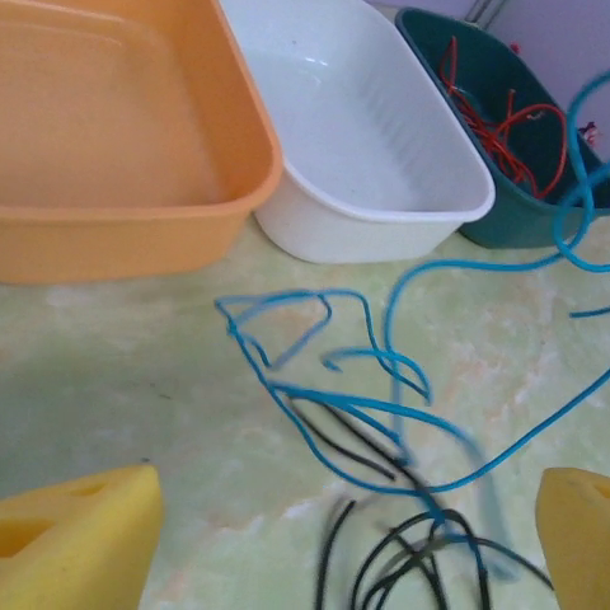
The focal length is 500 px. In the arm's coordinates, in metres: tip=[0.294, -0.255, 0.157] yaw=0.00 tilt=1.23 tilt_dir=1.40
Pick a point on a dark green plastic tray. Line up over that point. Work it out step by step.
Dark green plastic tray: pixel (508, 223)
Spot straight below the gripper: (195, 581)
Offset right in the picture ≈ 0.176 m
Offset up in the picture ≈ 0.247 m
Picture right, in the arm's axes = (cos(yaw), sin(yaw)) = (cos(0.00), sin(0.00)) = (1.000, 0.000)
Picture up, in the arm's axes = (-sin(yaw), cos(yaw)) = (0.000, 1.000)
Move = offset right × picture right + offset up × picture up = 0.176 × (1.000, 0.000) + 0.247 × (0.000, 1.000) = (0.176, 0.247) m
Target = tip + move = (0.294, -0.255) + (0.176, 0.247) = (0.470, -0.008) m
Distance to move = √(0.176² + 0.247²) = 0.303 m
Lined up before the move (within 0.02 m)? 0.303 ≥ 0.02, so no
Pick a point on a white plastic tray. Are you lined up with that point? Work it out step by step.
White plastic tray: pixel (356, 153)
Spot straight below the gripper: (195, 581)
Offset right in the picture ≈ 0.064 m
Offset up in the picture ≈ 0.308 m
Picture right, in the arm's axes = (cos(yaw), sin(yaw)) = (cos(0.00), sin(0.00)) = (1.000, 0.000)
Picture up, in the arm's axes = (-sin(yaw), cos(yaw)) = (0.000, 1.000)
Move = offset right × picture right + offset up × picture up = 0.064 × (1.000, 0.000) + 0.308 × (0.000, 1.000) = (0.064, 0.308) m
Target = tip + move = (0.294, -0.255) + (0.064, 0.308) = (0.358, 0.053) m
Distance to move = √(0.064² + 0.308²) = 0.315 m
Lined up (within 0.02 m)? 0.315 ≥ 0.02, so no
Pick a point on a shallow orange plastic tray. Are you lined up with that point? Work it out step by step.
Shallow orange plastic tray: pixel (90, 141)
Spot straight below the gripper: (195, 581)
Offset right in the picture ≈ -0.106 m
Offset up in the picture ≈ 0.215 m
Picture right, in the arm's axes = (cos(yaw), sin(yaw)) = (cos(0.00), sin(0.00)) = (1.000, 0.000)
Picture up, in the arm's axes = (-sin(yaw), cos(yaw)) = (0.000, 1.000)
Move = offset right × picture right + offset up × picture up = -0.106 × (1.000, 0.000) + 0.215 × (0.000, 1.000) = (-0.106, 0.215) m
Target = tip + move = (0.294, -0.255) + (-0.106, 0.215) = (0.188, -0.040) m
Distance to move = √((-0.106)² + 0.215²) = 0.240 m
Lined up (within 0.02 m)? 0.240 ≥ 0.02, so no
